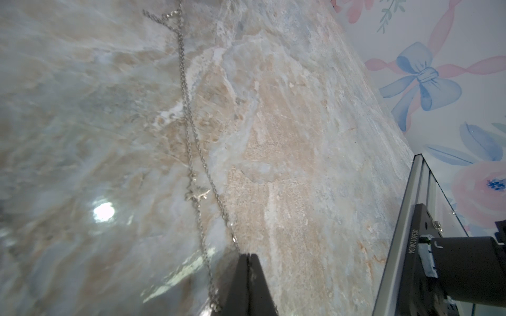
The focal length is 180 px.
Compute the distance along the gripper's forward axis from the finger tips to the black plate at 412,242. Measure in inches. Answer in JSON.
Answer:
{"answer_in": 3.7}
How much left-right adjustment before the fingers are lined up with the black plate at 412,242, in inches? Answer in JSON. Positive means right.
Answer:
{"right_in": 8.1}
